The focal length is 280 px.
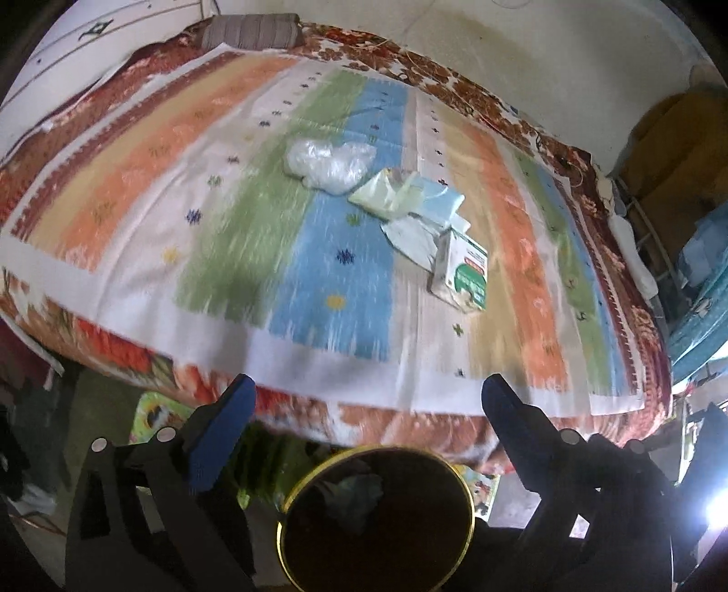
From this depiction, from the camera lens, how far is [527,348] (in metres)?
0.34

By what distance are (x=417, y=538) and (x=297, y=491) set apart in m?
0.24

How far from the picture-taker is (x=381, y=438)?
26.2cm

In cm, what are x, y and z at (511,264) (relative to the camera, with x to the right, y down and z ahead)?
(24.0, -6.1, 42.5)

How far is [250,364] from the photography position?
0.22 m

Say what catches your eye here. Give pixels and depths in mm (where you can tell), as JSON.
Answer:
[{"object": "clear crumpled plastic bag", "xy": [328, 165]}, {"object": "striped cloth", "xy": [227, 191], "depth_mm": 297}, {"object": "grey striped pillow", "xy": [250, 31]}]

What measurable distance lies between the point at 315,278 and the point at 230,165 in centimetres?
21.4

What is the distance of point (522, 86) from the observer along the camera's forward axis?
77.0 cm

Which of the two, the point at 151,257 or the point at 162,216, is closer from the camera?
the point at 151,257

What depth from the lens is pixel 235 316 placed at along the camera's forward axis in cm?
23.5

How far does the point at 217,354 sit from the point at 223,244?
120mm

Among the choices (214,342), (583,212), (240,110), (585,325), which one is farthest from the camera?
(583,212)

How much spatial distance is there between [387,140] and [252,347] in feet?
1.46

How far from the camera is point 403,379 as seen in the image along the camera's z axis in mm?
266

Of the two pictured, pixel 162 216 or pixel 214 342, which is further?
pixel 162 216

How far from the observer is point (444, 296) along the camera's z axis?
1.033 feet

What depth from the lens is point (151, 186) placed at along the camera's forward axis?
0.26 metres

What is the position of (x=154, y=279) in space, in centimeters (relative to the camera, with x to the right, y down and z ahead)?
(-21.5, -2.1, 22.0)
